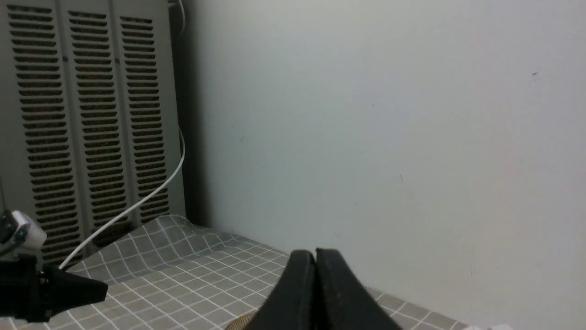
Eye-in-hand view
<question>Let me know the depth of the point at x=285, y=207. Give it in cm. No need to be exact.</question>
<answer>Approx. 80 centimetres.</answer>
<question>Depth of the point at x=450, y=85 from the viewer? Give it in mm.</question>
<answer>Approx. 534 millimetres.</answer>
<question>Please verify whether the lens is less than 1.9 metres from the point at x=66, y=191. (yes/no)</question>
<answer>Yes.</answer>
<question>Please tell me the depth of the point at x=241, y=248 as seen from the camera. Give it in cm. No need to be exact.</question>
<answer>Approx. 86 centimetres.</answer>
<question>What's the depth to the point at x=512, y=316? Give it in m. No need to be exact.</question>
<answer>Approx. 0.10 metres.</answer>
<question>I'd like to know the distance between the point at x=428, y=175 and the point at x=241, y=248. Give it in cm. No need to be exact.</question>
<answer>Approx. 44 centimetres.</answer>
